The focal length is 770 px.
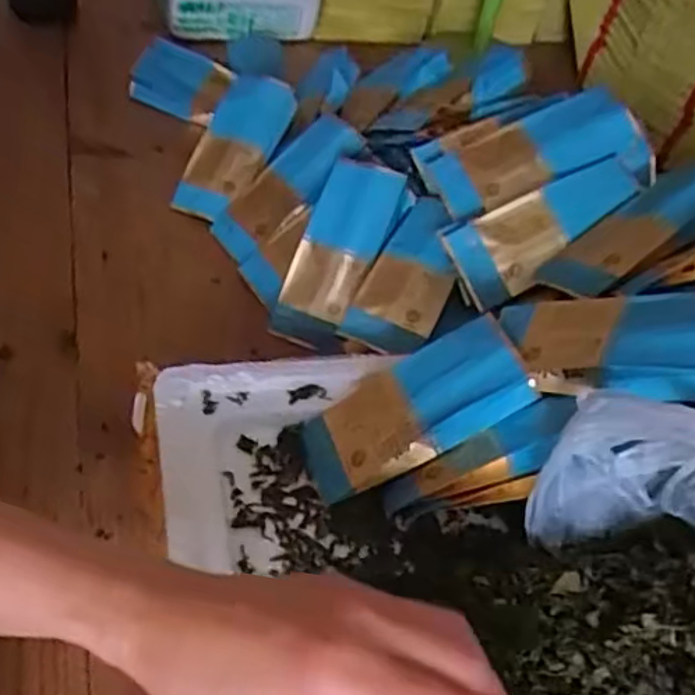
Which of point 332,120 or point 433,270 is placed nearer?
point 433,270

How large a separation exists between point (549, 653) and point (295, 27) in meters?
0.67

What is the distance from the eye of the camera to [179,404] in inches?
16.56

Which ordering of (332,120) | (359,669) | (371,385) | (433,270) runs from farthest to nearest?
1. (332,120)
2. (433,270)
3. (371,385)
4. (359,669)

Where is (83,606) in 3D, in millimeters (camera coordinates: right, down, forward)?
(-96, 94, 266)

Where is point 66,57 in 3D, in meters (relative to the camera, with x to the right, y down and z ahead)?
(-0.263, -0.263, 0.761)

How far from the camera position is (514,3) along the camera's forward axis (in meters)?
0.90

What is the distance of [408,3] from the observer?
0.87 metres

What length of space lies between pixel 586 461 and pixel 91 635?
0.23 meters

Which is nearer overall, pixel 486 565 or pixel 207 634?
pixel 207 634

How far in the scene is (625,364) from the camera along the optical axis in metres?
0.36

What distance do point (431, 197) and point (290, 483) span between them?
0.24m

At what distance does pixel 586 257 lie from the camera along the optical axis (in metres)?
0.48

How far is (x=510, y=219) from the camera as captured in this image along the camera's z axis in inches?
19.45

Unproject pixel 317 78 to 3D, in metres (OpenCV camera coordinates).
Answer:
(-0.025, -0.207, 0.652)

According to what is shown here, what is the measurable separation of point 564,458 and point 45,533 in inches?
9.07

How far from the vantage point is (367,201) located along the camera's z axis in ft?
1.82

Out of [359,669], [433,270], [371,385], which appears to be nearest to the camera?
[359,669]

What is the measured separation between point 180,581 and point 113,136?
52.7cm

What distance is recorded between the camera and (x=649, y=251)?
0.45 metres

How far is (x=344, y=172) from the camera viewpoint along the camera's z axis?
22.11 inches

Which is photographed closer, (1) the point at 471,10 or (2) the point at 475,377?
(2) the point at 475,377

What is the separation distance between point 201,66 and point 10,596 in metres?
0.54
